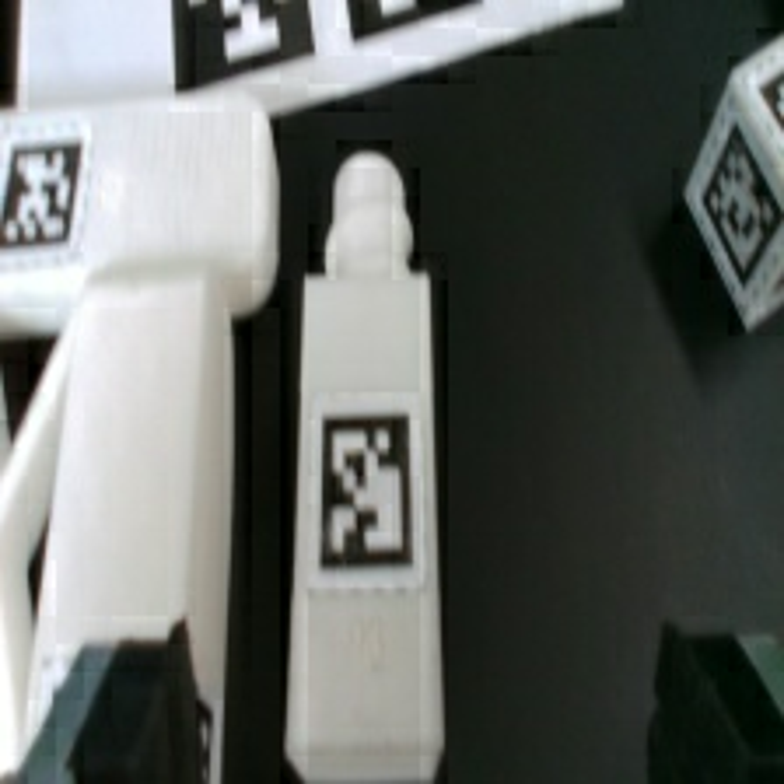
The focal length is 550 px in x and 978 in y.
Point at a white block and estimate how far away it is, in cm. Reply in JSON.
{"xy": [365, 698], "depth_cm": 11.1}
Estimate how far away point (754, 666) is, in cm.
7.5
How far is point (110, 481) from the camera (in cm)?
12.4
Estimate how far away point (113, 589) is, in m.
0.118
